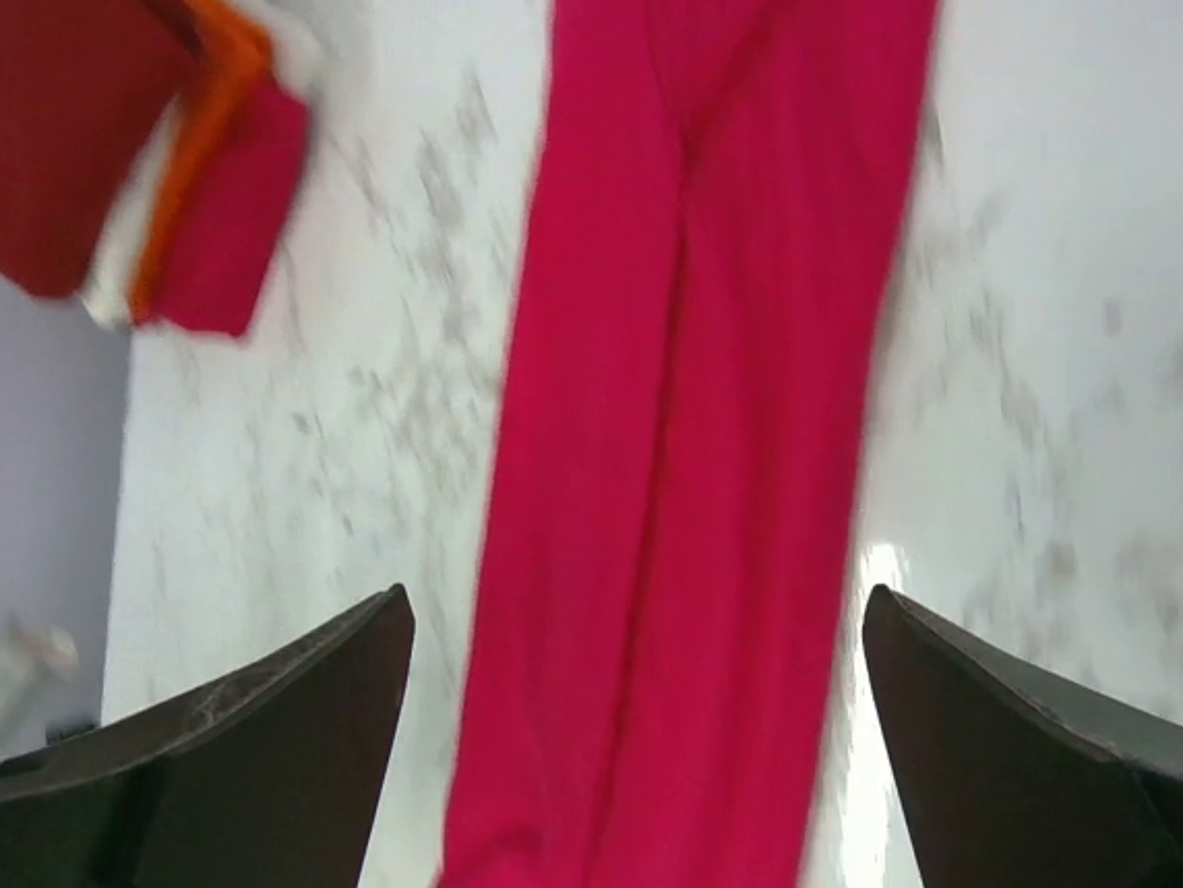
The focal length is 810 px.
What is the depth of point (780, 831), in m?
0.304
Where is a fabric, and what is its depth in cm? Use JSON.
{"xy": [720, 195], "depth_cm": 31.9}
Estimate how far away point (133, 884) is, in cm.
7.0
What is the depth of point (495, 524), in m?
0.405
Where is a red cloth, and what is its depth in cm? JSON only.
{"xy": [232, 218], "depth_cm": 54.1}
